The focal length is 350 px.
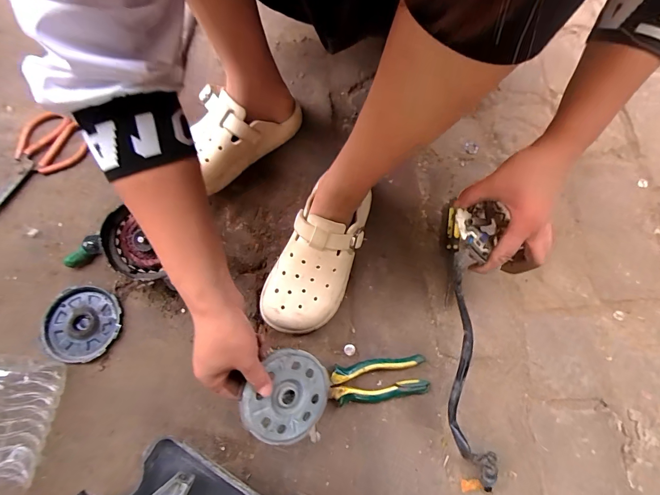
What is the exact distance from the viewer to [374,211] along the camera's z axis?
1.774ft

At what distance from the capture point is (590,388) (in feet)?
1.581

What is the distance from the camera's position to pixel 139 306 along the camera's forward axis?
0.503m

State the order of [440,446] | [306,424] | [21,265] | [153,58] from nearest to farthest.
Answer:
[153,58] < [306,424] < [440,446] < [21,265]

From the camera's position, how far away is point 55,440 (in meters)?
0.446

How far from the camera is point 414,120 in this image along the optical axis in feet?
0.953

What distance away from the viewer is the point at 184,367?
19.23 inches

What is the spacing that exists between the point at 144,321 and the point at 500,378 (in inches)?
20.01

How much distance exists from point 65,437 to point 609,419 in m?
0.721

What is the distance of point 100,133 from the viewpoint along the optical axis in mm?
260

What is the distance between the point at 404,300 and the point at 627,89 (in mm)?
335

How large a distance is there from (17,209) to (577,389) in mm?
873

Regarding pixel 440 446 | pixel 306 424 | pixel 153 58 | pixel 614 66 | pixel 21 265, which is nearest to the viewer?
pixel 153 58

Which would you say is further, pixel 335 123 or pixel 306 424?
pixel 335 123

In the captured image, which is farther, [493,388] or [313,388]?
[493,388]

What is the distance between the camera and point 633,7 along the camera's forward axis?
294 millimetres

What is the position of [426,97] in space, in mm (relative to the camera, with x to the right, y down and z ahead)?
(75, -117, 272)

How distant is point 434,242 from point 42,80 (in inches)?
18.89

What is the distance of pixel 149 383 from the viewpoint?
1.566 ft

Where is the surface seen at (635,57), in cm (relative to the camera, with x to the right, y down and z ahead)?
(26.8, -16.7, 30.7)

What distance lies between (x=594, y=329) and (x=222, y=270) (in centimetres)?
53.0

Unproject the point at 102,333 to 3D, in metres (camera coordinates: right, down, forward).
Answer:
(-0.322, 0.122, 0.495)

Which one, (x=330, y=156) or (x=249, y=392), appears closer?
(x=249, y=392)
